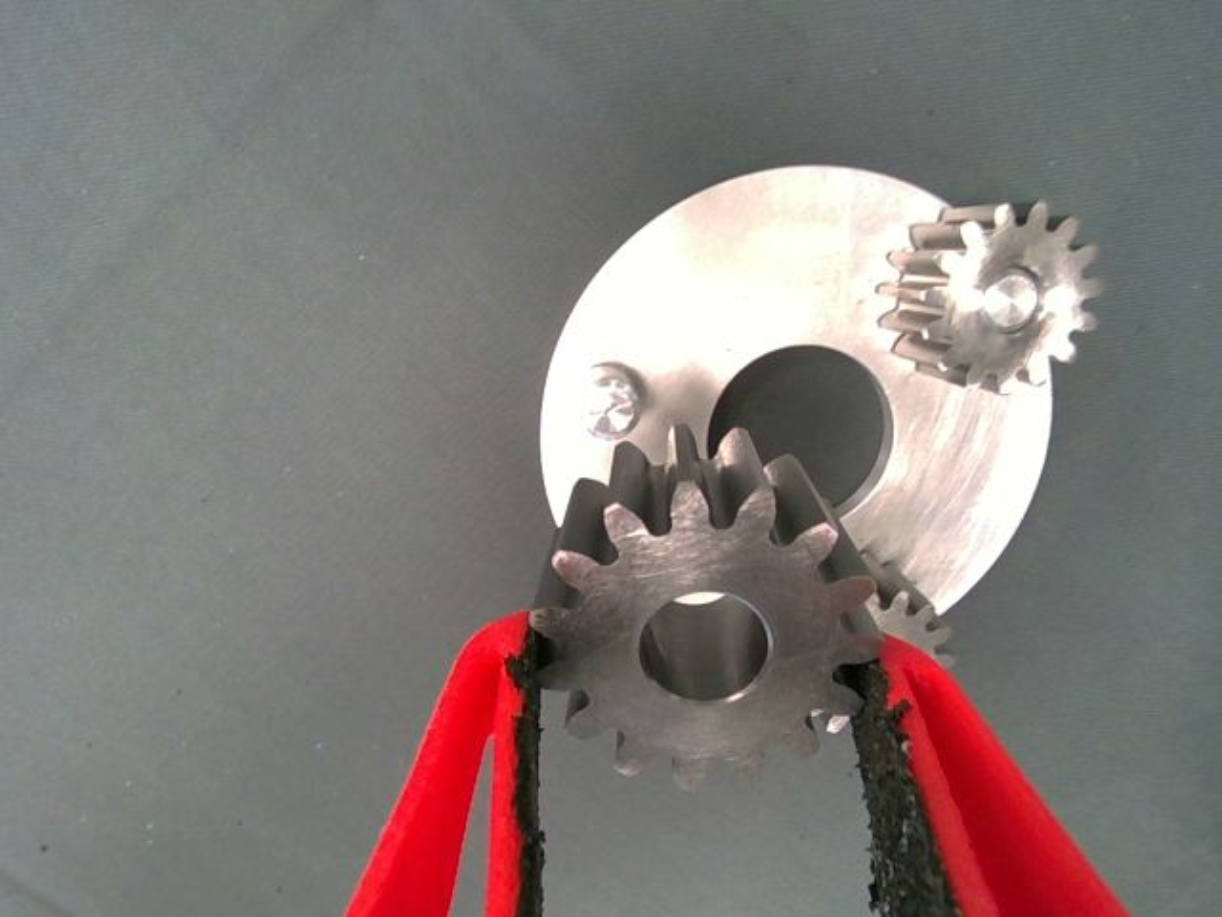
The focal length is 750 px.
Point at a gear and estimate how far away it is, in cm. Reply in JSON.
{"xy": [990, 291], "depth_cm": 15.0}
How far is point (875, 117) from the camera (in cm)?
17.1
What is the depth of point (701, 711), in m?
0.089
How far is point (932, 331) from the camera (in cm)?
15.2
